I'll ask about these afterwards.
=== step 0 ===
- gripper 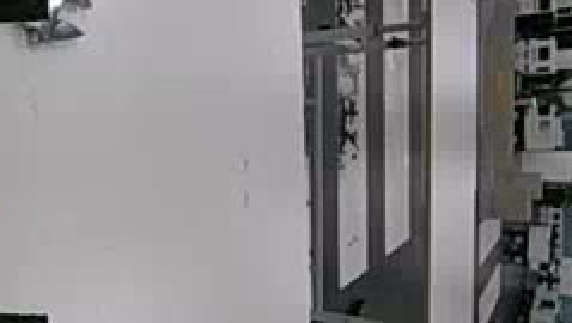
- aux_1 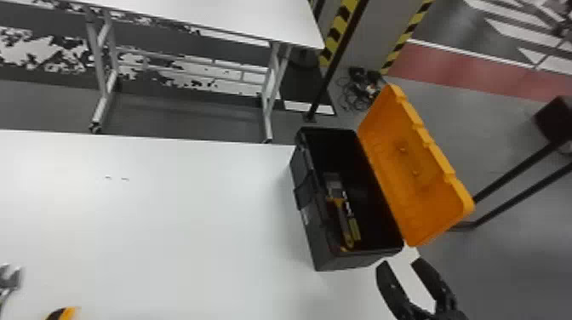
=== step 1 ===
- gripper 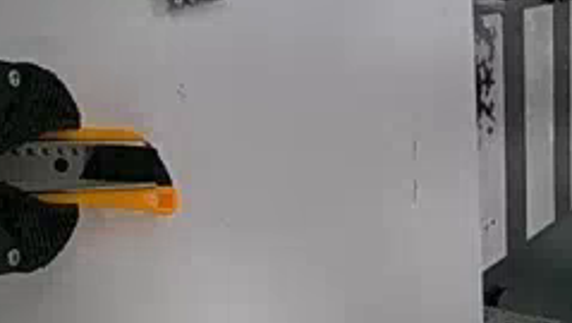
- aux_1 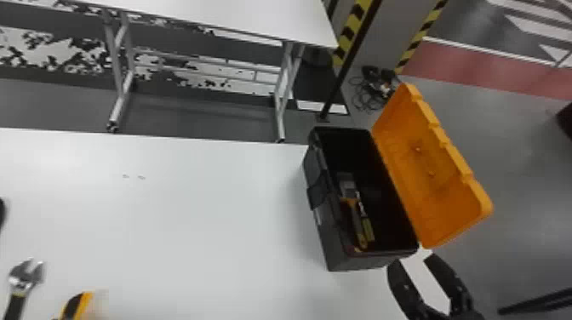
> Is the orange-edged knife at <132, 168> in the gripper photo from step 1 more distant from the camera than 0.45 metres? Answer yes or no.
No
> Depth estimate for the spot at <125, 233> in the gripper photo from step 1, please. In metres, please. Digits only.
0.243
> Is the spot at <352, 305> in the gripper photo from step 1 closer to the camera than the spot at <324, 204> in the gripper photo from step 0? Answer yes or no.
Yes
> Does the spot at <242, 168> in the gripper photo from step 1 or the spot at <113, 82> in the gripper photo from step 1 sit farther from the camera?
spot at <242, 168> in the gripper photo from step 1
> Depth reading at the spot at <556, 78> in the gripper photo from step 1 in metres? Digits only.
3.478
